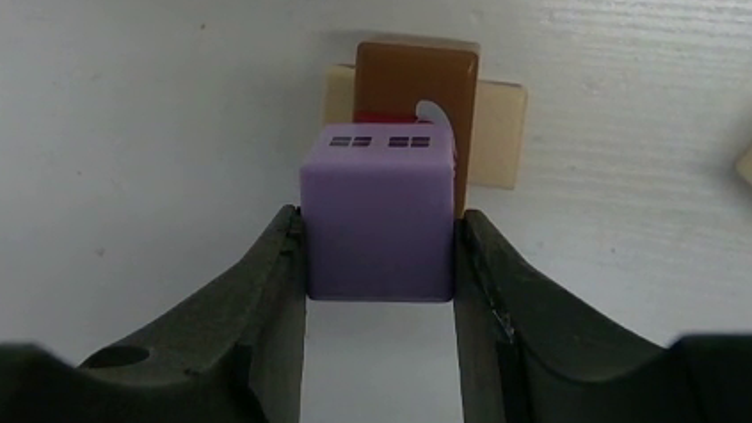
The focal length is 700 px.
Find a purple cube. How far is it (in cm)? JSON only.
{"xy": [376, 180], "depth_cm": 13.4}
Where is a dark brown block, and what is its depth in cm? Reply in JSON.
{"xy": [395, 73], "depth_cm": 17.1}
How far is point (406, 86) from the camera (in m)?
0.171
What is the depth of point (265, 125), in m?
0.222
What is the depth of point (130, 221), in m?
0.235
